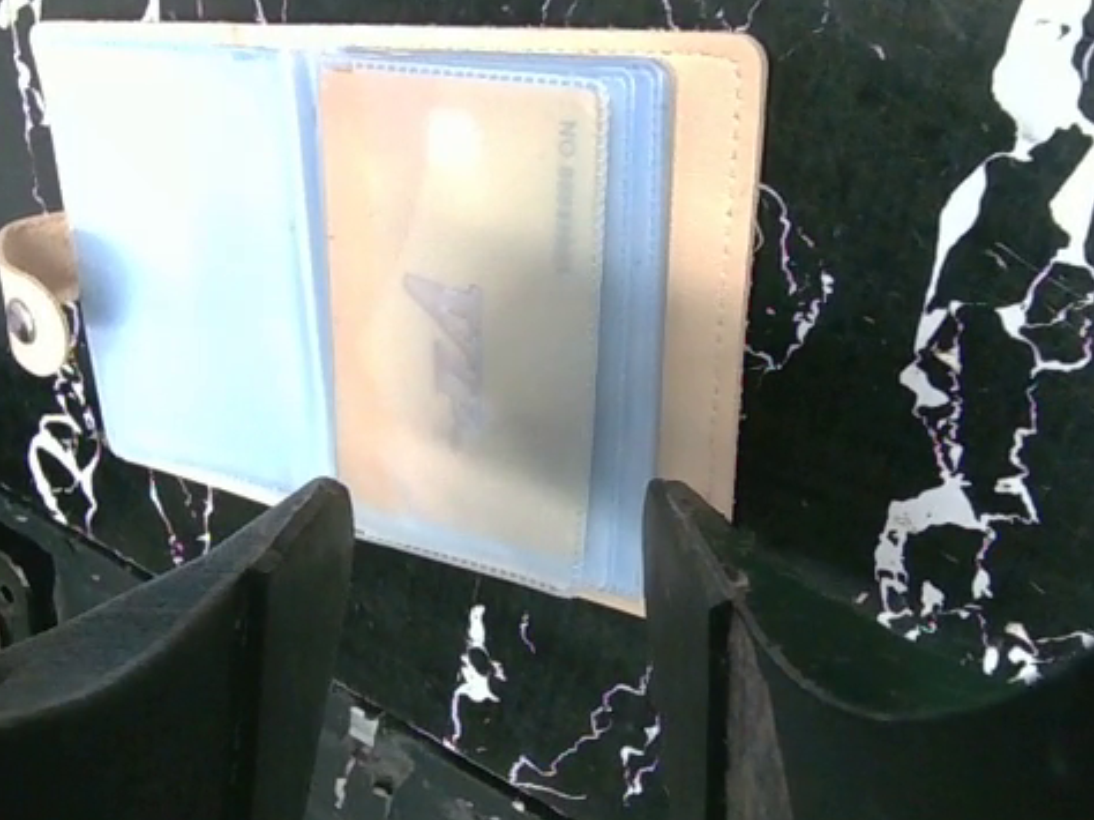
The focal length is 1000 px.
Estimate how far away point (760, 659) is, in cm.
7.9
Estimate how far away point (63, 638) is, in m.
0.09
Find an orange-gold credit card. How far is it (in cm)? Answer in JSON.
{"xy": [462, 153], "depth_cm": 17.0}
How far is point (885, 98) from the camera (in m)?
0.14
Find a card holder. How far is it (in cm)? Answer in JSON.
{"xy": [333, 202], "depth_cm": 18.5}
